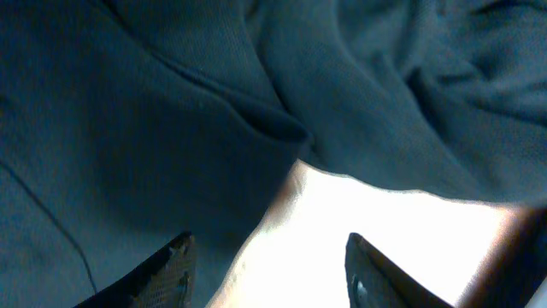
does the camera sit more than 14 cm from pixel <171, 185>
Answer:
No
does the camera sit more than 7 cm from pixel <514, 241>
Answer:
Yes
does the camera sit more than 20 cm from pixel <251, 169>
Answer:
No
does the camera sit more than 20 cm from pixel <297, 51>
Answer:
No
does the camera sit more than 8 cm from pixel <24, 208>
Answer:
Yes
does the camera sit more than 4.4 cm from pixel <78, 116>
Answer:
Yes
